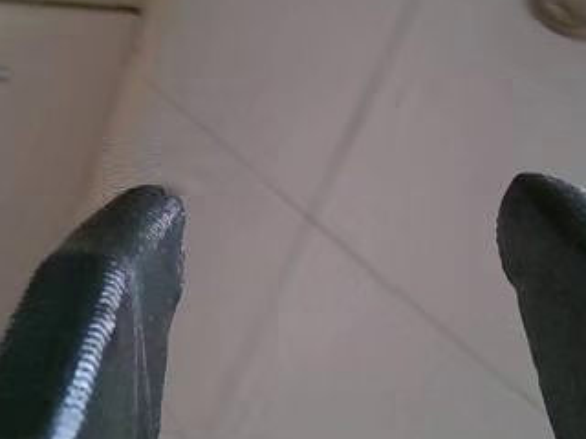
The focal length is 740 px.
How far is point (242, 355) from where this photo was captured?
0.568 meters

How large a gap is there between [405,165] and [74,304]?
402 millimetres

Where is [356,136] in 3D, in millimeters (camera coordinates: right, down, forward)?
(41, -54, 478)

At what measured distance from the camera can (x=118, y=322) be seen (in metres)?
0.068

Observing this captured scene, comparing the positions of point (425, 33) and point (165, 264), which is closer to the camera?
point (165, 264)

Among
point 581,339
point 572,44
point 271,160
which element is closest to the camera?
point 581,339

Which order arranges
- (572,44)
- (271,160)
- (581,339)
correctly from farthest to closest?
1. (271,160)
2. (572,44)
3. (581,339)

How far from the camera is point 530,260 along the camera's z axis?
0.315 ft

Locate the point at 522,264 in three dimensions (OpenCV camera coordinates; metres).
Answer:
(0.030, 0.006, 0.099)

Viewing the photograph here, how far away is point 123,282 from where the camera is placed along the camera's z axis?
0.233 feet

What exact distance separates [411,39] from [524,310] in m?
0.367

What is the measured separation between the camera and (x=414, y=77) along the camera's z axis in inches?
17.54

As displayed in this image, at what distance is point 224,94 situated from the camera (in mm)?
549

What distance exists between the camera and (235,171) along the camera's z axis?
0.550 m

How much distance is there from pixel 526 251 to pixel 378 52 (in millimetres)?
379

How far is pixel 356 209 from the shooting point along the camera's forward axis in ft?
1.592

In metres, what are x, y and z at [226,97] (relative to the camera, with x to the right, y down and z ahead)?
(-0.050, -0.092, 0.549)

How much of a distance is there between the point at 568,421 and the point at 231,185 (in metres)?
0.478

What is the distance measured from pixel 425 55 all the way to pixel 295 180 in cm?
12.9

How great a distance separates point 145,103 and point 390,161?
0.244 m

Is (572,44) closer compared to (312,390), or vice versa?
(572,44)

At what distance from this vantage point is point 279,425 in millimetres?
553

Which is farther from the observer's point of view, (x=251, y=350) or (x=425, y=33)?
(x=251, y=350)
